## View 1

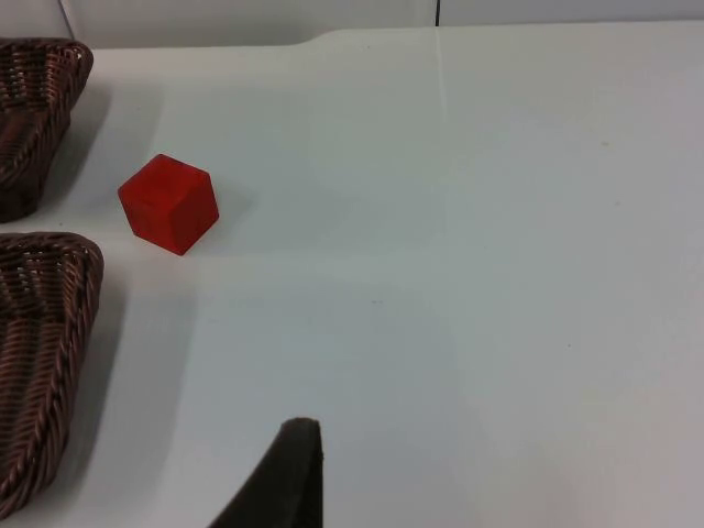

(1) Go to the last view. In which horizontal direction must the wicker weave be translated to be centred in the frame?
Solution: Right
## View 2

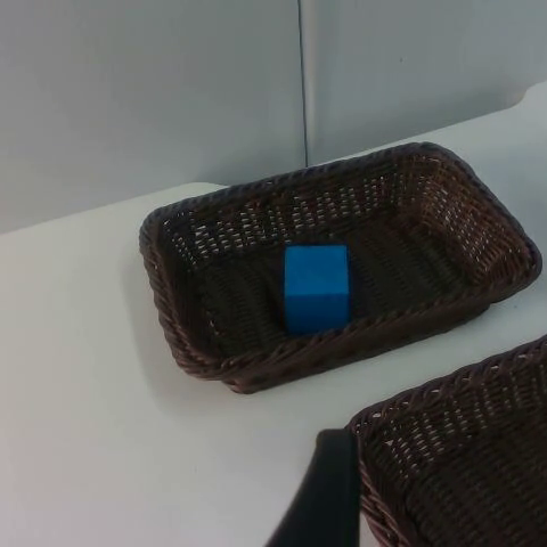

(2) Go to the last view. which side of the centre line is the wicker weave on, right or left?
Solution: Right
